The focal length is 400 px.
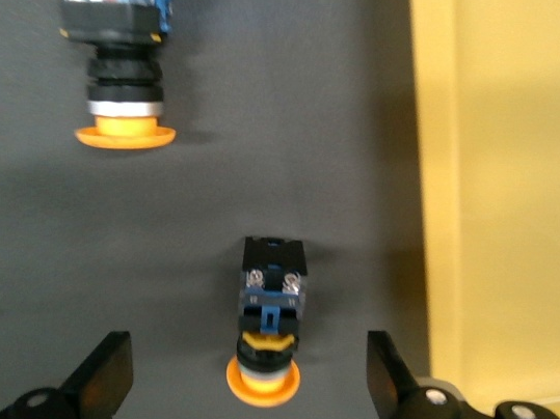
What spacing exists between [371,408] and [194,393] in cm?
11.2

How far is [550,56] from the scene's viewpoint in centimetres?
17.8

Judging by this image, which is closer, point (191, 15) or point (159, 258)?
point (191, 15)

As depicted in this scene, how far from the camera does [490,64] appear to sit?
0.583ft

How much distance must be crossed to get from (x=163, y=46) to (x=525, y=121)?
168mm

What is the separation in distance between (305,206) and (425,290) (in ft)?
0.278

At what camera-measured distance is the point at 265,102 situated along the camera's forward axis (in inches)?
7.14

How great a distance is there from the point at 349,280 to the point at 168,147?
0.384 ft

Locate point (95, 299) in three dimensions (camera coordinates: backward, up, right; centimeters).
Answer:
(-21.6, -4.9, -10.1)

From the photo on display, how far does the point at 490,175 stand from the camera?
0.650ft

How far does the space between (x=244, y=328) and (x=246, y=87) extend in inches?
4.35

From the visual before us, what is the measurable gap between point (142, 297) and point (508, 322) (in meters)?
0.208

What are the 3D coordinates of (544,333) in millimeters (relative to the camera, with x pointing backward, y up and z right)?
(-239, -73, 155)

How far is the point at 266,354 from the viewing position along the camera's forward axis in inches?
7.57

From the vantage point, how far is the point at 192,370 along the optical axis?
0.239m

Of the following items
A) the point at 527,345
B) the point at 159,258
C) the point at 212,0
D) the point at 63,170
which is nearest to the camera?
the point at 212,0

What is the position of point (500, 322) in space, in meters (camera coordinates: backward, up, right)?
(-0.234, -0.065, 0.126)

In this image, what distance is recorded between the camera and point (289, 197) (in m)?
0.199

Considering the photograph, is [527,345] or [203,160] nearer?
[203,160]

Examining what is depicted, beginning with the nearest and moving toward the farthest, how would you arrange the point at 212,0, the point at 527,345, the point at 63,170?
the point at 212,0, the point at 63,170, the point at 527,345

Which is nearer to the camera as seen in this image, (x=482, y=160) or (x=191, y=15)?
(x=191, y=15)

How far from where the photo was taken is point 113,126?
0.154m

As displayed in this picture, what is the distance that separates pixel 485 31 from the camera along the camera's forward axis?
172mm
